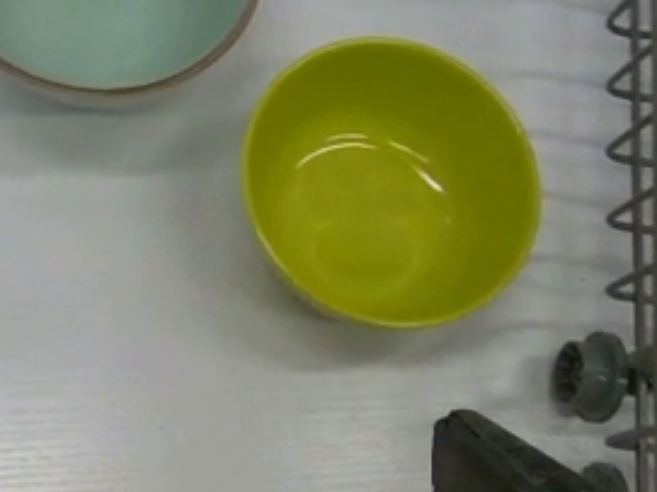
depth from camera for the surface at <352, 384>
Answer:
Somewhere near 37.5 centimeters.
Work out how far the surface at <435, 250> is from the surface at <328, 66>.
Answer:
~8.5 centimeters
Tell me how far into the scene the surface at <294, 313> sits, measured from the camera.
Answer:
The depth is 37.9 centimeters.
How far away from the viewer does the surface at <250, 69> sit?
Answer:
That's 41.0 centimeters.
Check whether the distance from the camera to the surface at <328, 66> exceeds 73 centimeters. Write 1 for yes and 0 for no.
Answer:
0
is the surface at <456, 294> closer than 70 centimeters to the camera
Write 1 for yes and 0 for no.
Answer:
1
